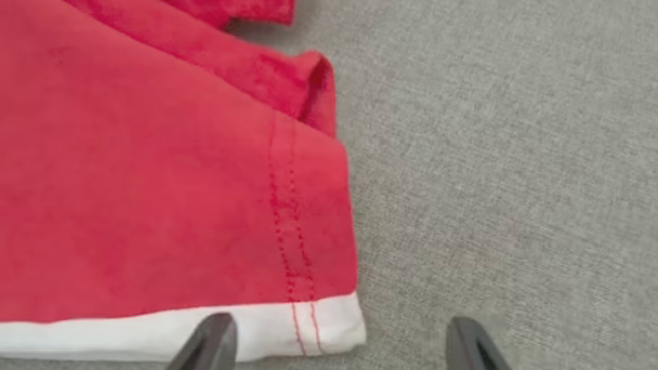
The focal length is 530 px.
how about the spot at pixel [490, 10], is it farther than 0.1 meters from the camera Yes
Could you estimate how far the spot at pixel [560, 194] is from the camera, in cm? 16.8
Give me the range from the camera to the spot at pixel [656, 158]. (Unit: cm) 17.8
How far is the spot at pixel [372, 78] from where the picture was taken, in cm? 19.4
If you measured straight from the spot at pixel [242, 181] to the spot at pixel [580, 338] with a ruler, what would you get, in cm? 10.1
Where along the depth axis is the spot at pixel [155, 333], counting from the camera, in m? 0.128
